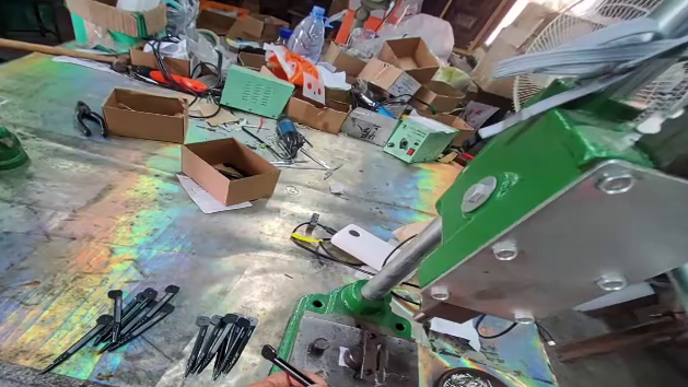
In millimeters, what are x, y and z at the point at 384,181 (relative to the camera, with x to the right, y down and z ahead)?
(86, -28, 869)

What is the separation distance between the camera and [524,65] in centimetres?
24.0

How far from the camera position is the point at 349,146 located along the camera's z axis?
976 millimetres

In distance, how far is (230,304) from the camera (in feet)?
1.359

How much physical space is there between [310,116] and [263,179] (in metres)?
0.397

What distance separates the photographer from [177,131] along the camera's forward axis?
72.3 cm

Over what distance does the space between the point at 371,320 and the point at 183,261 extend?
28.6 cm

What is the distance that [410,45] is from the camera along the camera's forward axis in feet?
4.222

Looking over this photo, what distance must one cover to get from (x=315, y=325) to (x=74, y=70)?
0.993 m

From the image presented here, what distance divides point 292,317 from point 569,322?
1.491m

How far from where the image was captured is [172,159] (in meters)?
0.675

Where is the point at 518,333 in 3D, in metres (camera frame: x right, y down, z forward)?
(0.282, 0.298, 0.558)

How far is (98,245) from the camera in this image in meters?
0.430

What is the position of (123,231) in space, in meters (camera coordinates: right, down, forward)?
(-0.328, 0.066, 0.469)

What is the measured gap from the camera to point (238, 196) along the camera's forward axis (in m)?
0.596

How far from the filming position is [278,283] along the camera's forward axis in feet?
1.557

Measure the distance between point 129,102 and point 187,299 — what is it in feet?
1.922

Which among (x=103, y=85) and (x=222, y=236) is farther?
(x=103, y=85)

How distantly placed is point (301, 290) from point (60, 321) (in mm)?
311
